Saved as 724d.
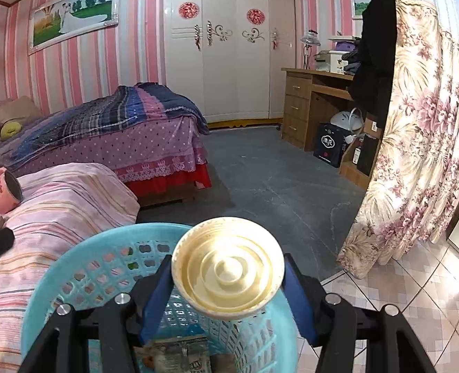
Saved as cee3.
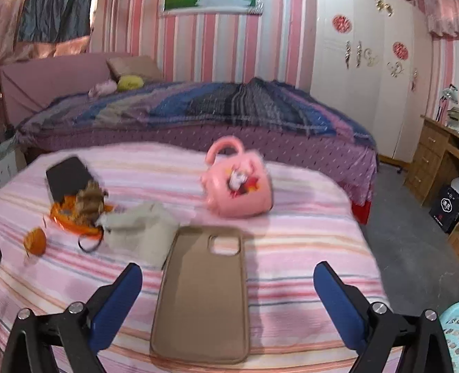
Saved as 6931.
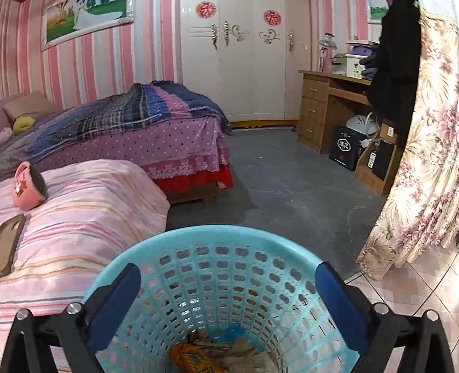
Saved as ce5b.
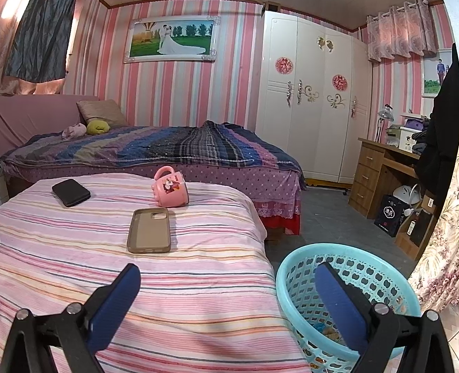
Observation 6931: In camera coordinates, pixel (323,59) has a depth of 74.0 inches.
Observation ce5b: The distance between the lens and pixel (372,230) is 59.7 inches.
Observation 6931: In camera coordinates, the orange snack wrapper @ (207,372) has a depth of 9.0 inches.
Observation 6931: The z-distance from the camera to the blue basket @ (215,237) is 9.4 inches.
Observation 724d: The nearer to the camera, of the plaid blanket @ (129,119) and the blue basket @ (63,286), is the blue basket.
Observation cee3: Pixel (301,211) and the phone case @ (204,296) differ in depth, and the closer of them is the phone case @ (204,296).
